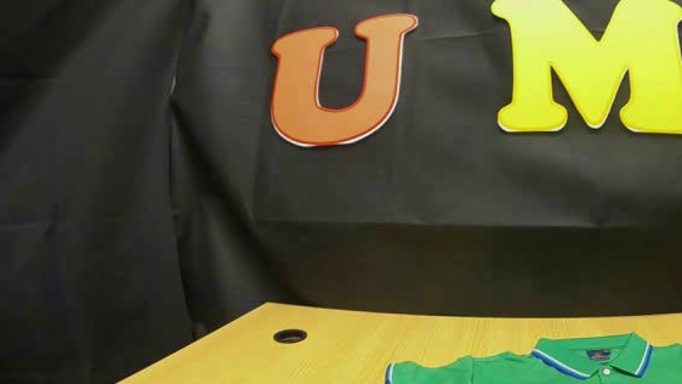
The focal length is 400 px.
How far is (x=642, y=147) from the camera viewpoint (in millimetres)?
453

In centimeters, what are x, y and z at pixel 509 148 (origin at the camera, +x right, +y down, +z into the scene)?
(25.6, -8.2, 56.0)

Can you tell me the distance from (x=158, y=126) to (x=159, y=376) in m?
0.588

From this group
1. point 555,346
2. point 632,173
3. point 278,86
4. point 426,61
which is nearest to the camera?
point 555,346

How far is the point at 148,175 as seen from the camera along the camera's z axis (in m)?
0.774

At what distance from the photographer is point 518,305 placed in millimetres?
549

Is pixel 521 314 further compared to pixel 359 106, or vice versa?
pixel 359 106

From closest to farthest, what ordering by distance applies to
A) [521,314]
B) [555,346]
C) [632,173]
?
[555,346] → [632,173] → [521,314]

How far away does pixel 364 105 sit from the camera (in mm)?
686

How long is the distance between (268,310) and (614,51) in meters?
0.785

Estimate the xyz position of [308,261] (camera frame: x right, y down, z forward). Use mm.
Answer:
(-62, 142, 705)

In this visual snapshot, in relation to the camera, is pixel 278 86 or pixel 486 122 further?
pixel 278 86

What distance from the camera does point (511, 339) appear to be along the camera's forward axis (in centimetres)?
46.7

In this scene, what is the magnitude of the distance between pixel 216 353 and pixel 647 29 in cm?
89.2

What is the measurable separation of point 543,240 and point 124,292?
0.801 meters

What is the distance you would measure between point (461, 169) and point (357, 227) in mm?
206

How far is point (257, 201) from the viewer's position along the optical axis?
756 mm

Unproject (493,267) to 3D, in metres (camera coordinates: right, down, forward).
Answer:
(0.236, 0.134, 0.562)

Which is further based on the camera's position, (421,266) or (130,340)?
(130,340)

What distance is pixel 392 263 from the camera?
635mm

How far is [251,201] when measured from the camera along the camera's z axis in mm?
760

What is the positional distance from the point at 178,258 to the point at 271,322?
327mm

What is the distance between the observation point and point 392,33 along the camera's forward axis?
68.4 centimetres
